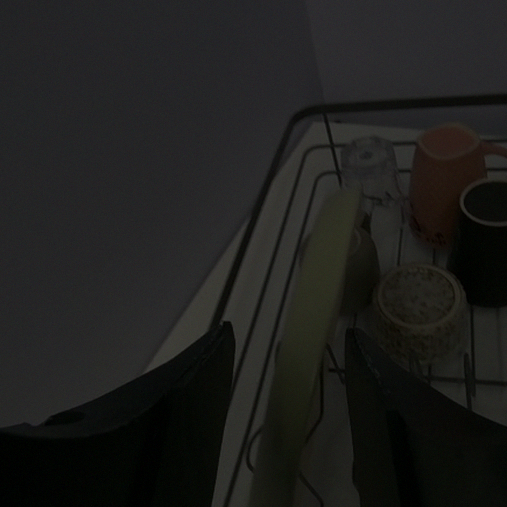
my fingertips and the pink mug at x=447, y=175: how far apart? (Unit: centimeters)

around 24.8 centimeters

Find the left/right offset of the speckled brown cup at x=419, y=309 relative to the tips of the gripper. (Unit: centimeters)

right: 8.3 centimeters

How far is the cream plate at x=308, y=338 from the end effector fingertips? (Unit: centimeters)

around 0.7 centimeters

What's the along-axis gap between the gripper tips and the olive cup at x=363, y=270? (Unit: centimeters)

around 14.7 centimeters

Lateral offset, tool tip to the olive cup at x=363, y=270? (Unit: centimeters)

right: 4.7 centimeters

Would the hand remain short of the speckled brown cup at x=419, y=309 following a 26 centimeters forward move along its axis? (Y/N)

N

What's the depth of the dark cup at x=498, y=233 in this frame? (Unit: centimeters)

around 30.5 centimeters

